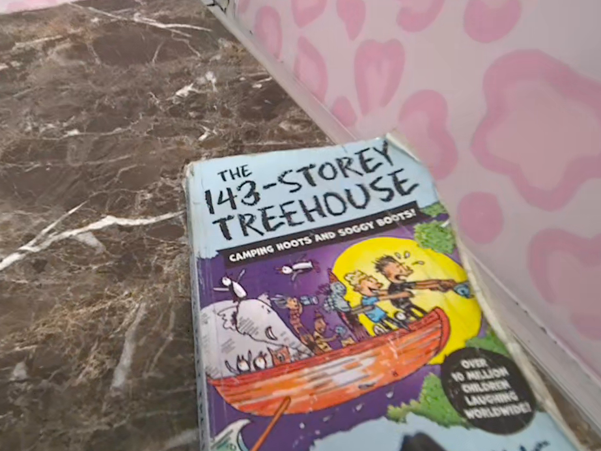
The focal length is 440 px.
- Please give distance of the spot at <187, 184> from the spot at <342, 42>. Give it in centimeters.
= 23.1
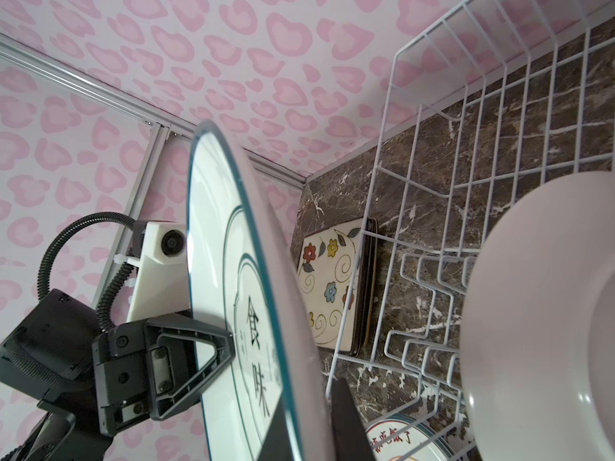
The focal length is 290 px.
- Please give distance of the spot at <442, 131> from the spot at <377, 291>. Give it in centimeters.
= 25.6
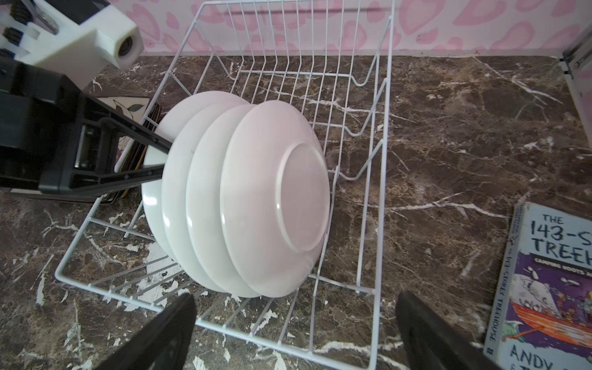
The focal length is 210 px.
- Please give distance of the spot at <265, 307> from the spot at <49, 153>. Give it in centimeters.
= 26.1
